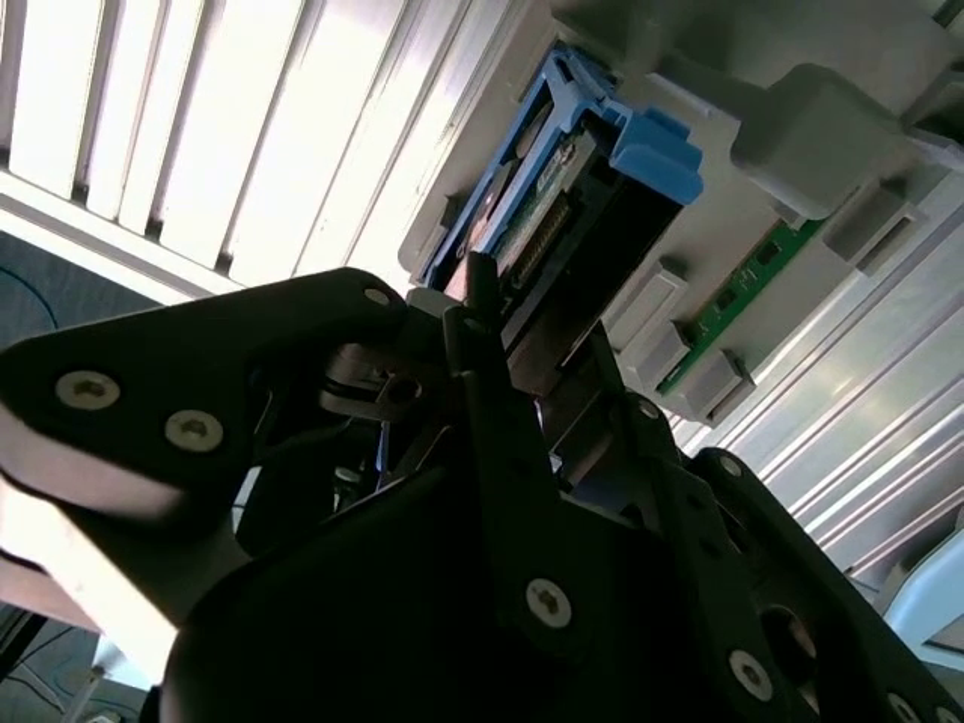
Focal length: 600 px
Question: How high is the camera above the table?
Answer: It's 29.9 centimetres up.

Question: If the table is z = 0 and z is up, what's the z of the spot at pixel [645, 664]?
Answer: It's 25.7 centimetres up.

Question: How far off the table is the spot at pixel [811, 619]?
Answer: Its height is 23.7 centimetres.

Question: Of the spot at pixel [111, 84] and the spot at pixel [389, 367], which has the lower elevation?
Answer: It's the spot at pixel [111, 84].

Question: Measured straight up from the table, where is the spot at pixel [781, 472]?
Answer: Its height is 0.0 centimetres.

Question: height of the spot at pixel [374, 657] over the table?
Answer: Its height is 26.5 centimetres.

